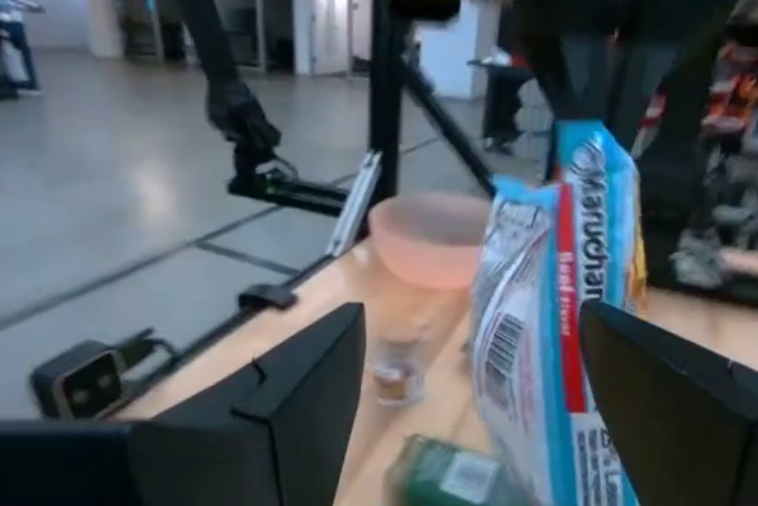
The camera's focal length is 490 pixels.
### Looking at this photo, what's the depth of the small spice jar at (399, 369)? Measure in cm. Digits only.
36.4

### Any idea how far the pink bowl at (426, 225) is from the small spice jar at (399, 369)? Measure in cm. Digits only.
28.3

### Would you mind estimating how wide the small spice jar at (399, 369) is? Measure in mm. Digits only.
38

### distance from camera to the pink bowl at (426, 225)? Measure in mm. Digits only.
622

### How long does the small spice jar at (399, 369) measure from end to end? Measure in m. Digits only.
0.059

